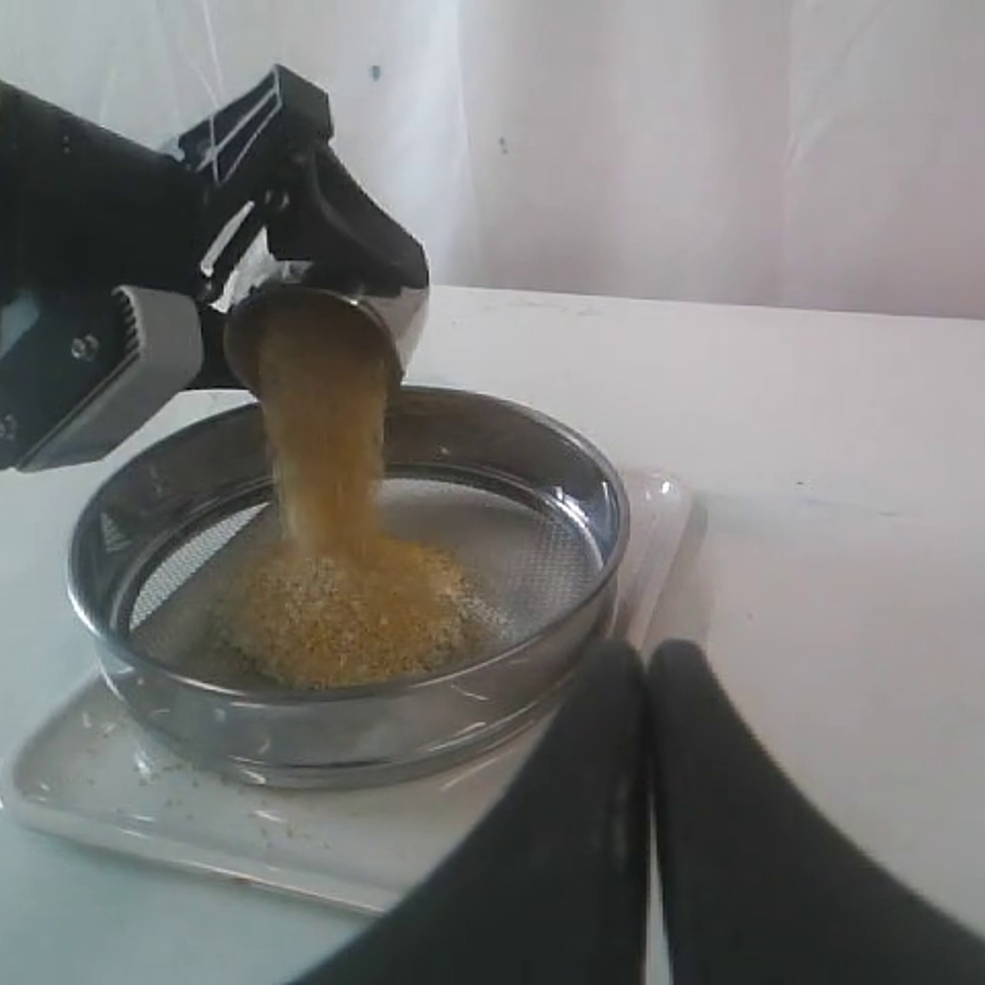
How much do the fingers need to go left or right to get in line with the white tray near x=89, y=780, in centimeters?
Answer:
left: 18 centimetres
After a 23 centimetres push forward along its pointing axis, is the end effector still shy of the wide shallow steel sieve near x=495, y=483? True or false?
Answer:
true
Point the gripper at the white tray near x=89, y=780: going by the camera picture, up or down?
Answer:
down
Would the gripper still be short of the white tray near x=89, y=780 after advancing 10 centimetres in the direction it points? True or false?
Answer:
true
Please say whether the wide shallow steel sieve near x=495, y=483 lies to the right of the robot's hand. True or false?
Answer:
false
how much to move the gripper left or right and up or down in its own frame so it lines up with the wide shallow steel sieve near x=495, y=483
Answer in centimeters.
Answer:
left: 6 centimetres, then down: 10 centimetres
